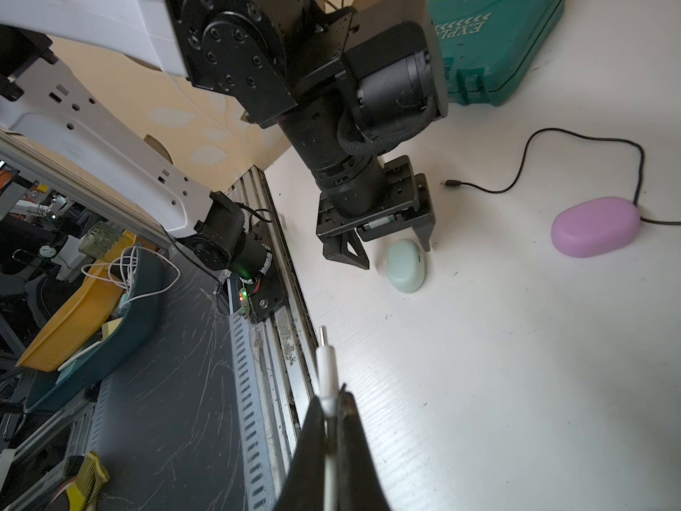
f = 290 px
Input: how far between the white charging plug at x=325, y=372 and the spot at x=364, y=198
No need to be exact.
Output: 194 mm
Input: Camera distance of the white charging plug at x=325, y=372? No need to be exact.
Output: 94 mm
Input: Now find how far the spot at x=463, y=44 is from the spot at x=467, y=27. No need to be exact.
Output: 35 mm
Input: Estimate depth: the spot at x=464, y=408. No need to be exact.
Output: 260 mm
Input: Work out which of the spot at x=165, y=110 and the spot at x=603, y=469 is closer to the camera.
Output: the spot at x=603, y=469
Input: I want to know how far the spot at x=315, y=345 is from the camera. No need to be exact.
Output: 380 mm
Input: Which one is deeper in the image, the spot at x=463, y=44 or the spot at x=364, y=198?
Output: the spot at x=463, y=44
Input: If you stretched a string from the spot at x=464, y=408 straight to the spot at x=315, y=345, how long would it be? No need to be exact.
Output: 186 mm
